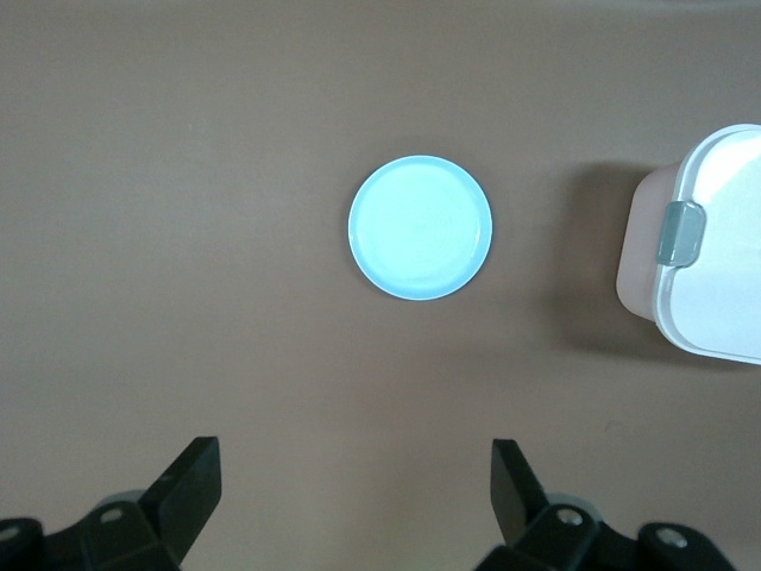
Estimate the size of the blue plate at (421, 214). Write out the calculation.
Physical size: about 18.6 cm
Edge pixels: (420, 156), (420, 300)
Size in the image = 300 - 156 = 144 px
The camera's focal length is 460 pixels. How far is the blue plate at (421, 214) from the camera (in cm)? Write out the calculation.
Depth = focal length * physical size / size in the image = 460 * 18.6 / 144 = 59.4 cm
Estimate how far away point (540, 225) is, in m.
0.616
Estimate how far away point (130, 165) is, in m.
0.602
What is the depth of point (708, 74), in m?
0.595
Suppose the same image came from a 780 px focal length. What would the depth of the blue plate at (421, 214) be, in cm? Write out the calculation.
Depth = focal length * physical size / size in the image = 780 * 18.6 / 144 = 100.8 cm
